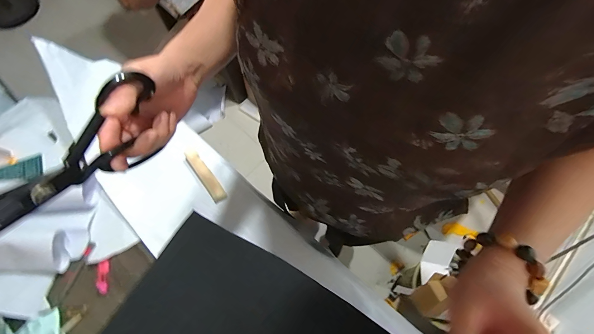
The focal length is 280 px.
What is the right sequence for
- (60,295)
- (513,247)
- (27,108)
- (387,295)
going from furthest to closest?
(387,295)
(27,108)
(60,295)
(513,247)

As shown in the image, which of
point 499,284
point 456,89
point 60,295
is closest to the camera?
point 456,89

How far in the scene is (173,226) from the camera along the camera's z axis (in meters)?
0.669

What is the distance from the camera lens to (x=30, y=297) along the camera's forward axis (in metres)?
0.596

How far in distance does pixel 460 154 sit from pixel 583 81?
0.234 ft

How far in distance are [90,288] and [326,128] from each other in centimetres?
66.8

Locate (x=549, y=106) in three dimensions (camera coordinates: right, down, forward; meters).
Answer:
(0.149, -0.036, 0.166)

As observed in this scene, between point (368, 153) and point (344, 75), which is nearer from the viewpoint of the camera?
point (344, 75)

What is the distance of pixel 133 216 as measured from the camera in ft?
2.144

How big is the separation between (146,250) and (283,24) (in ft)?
2.070

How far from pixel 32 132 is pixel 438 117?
3.197ft

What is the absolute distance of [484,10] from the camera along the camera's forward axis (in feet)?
0.472

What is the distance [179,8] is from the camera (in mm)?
919

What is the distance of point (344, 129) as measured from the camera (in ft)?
0.777

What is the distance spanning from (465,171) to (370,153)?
72mm

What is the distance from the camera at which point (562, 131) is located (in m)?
0.173

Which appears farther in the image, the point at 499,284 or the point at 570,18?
the point at 499,284

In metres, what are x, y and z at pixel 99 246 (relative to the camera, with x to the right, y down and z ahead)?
(-0.449, 0.181, 0.638)

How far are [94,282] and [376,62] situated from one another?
731 mm

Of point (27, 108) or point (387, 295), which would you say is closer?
point (27, 108)

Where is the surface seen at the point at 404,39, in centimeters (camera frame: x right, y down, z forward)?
(6.5, -7.7, 16.9)

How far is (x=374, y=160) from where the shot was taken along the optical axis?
0.240 meters

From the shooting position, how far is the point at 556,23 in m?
0.139
